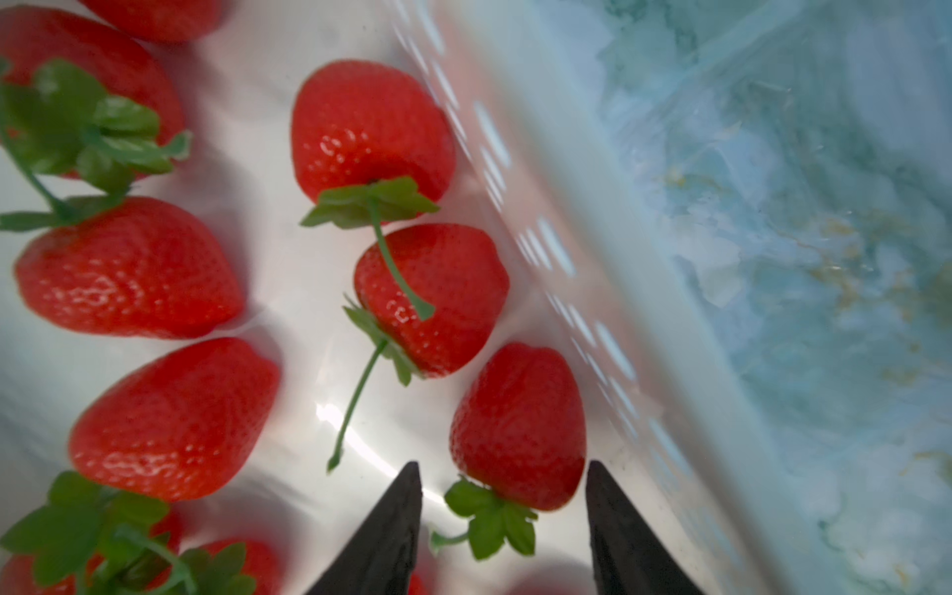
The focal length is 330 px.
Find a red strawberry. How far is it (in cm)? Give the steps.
Pixel: (163, 439)
Endpoints: (134, 371), (231, 477)
Size in pixels = √((231 - 134)² + (477 - 371)²) = 144 px
Physical size ≈ 4.0 cm
Distance = focal length × physical size / size in pixels = 330 × 4.0 / 144 = 9.2 cm
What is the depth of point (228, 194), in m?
0.110
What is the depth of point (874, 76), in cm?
10.9
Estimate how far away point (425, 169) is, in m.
0.087
